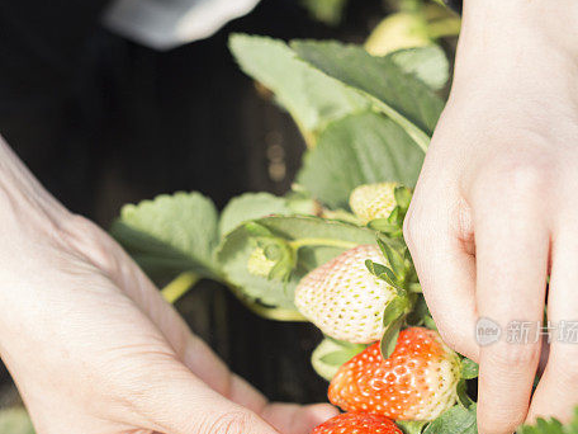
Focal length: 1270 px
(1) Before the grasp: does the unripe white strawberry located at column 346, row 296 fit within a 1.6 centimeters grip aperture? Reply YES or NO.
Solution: NO
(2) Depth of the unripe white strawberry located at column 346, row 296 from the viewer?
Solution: Roughly 35.5 centimeters from the viewpoint.
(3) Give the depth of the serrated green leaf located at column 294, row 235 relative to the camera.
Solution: 39.0 centimeters from the camera.
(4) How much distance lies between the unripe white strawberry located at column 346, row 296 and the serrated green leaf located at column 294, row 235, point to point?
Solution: Roughly 4.3 centimeters in a straight line.
